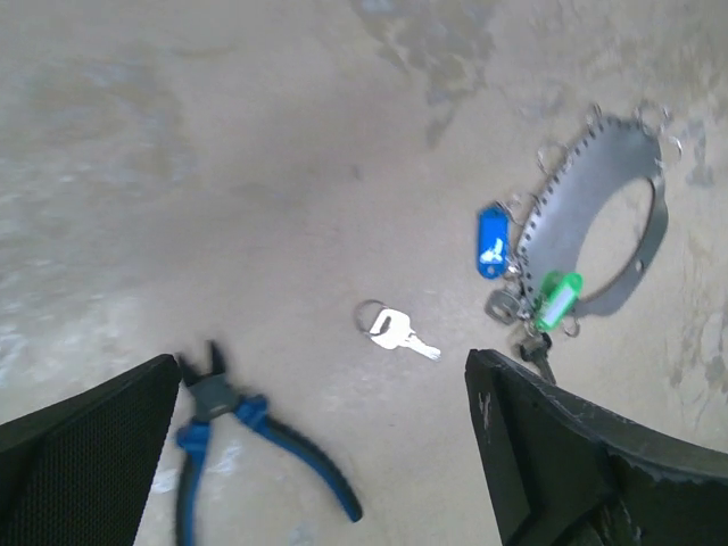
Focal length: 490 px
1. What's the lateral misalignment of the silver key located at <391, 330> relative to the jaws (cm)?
3.3 cm right
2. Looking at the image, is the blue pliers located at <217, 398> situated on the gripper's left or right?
Left
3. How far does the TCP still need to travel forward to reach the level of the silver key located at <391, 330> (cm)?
Approximately 10.8 cm
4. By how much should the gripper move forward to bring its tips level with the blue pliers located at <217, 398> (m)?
Approximately 0.051 m
